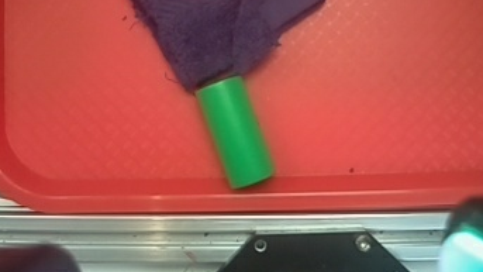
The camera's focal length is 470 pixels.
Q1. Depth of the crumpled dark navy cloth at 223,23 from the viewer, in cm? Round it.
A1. Close to 27 centimetres.

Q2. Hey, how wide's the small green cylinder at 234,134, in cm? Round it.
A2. 3 centimetres or so.

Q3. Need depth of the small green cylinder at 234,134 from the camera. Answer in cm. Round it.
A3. Somewhere near 26 centimetres.

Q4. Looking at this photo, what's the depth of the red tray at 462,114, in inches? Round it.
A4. Maybe 11 inches.

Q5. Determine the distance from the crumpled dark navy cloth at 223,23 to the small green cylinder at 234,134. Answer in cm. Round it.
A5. Somewhere around 7 centimetres.

